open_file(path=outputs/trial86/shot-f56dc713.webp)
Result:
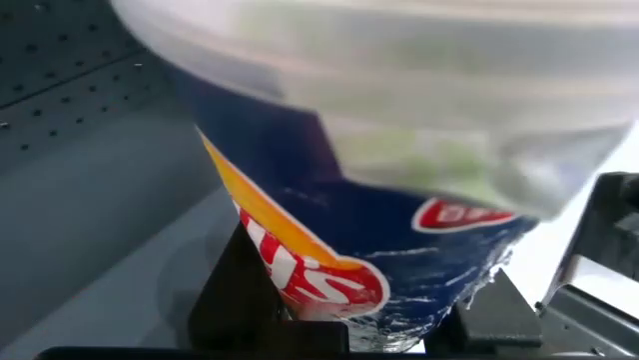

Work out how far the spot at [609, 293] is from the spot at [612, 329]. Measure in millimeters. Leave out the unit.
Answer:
39
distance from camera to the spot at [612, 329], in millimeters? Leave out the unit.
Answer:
367
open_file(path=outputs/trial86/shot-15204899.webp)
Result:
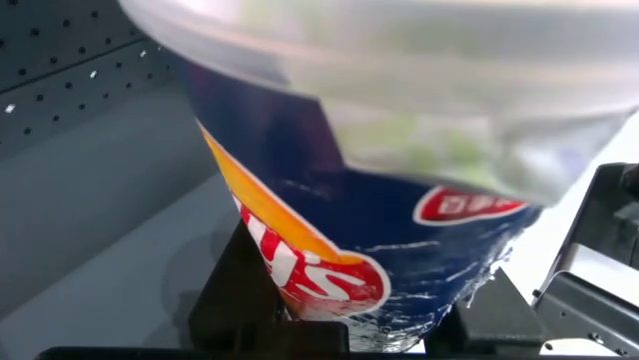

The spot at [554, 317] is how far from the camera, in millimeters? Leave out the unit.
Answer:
394
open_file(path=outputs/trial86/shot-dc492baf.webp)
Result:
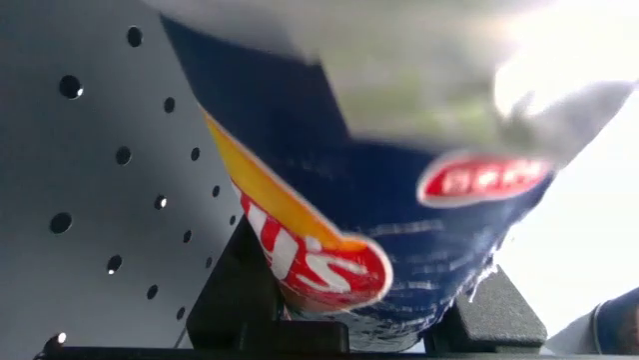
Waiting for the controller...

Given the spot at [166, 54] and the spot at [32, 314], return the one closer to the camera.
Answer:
spot at [32, 314]
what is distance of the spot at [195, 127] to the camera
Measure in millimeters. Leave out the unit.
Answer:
119
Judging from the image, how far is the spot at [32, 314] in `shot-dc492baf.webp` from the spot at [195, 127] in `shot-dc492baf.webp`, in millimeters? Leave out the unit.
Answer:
70
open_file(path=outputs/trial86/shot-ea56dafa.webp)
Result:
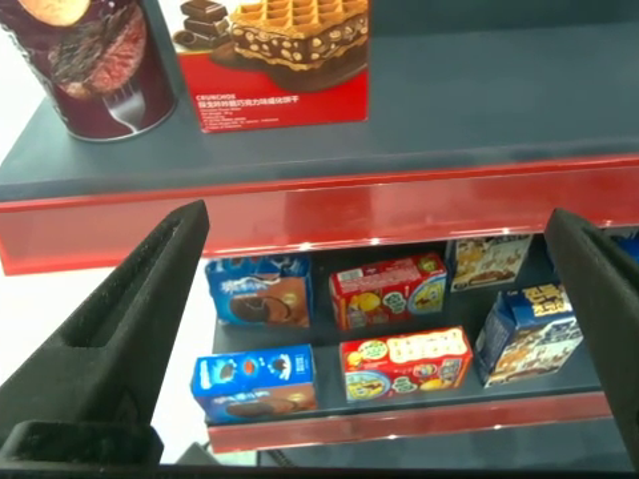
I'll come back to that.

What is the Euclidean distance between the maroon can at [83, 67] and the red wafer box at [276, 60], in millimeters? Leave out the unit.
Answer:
86
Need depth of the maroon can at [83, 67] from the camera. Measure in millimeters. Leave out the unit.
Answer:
200
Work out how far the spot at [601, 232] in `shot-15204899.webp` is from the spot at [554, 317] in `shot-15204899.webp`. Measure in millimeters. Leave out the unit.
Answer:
131
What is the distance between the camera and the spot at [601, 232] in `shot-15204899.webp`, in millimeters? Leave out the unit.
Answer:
423
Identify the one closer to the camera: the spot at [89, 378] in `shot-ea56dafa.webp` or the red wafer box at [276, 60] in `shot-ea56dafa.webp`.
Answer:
spot at [89, 378] in `shot-ea56dafa.webp`
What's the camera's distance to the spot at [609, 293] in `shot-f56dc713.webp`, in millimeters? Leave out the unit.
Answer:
379
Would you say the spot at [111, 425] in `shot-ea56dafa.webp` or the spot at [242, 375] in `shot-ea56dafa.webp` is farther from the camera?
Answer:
spot at [242, 375] in `shot-ea56dafa.webp`
